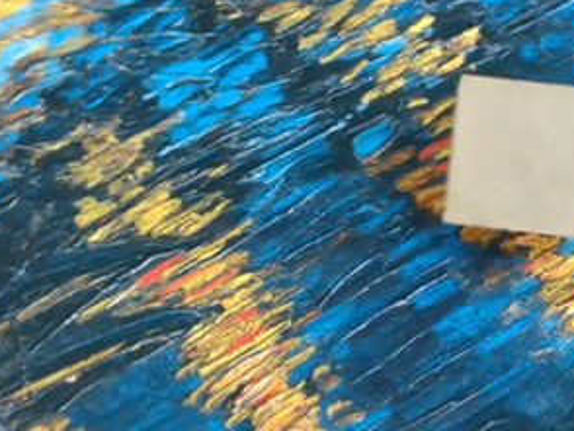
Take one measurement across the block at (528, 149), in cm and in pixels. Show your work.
Actual size ≈ 5.7 cm
Edge pixels: (520, 230), (536, 82)
Apparent size = √((536 - 520)² + (230 - 82)²) = 149 px
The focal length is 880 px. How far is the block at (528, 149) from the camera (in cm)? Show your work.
Distance = focal length · actual size / apparent size = 880 · 5.7 / 149 = 33.7 cm
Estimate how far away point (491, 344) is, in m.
0.407
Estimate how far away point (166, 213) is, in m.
0.408
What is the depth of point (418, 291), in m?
0.407
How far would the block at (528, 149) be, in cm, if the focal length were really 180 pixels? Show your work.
Distance = focal length · actual size / apparent size = 180 · 5.7 / 149 = 6.9 cm
